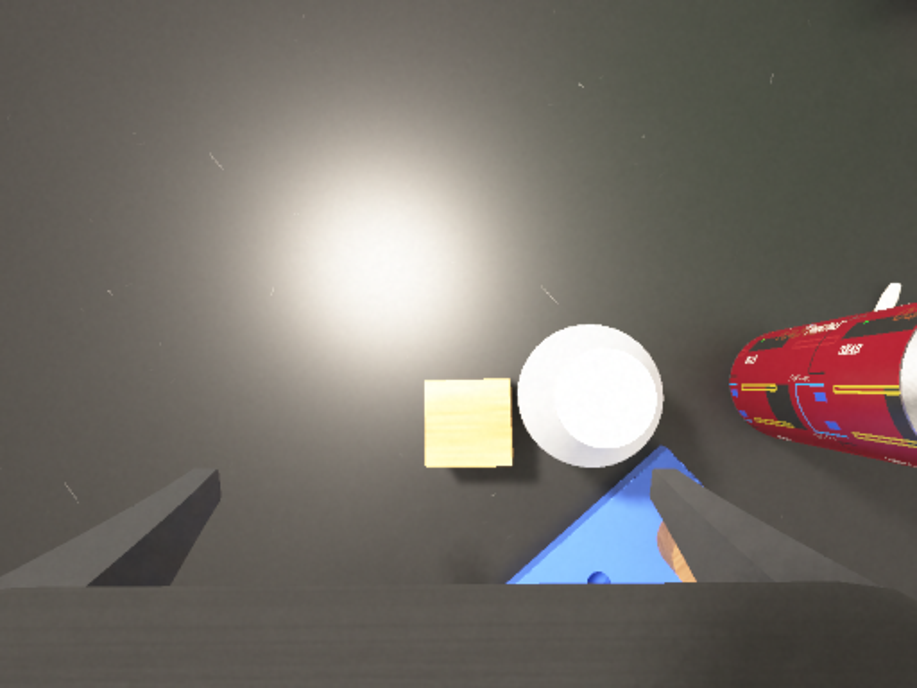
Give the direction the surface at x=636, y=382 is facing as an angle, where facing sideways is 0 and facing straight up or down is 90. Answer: about 90°
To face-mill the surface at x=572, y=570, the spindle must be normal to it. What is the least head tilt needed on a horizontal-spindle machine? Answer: about 90°
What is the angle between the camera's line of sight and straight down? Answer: about 7°
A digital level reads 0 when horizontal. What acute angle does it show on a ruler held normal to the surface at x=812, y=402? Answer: about 0°
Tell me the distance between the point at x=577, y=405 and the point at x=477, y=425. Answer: about 9.1cm
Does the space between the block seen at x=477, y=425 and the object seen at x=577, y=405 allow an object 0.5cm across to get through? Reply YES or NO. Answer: NO
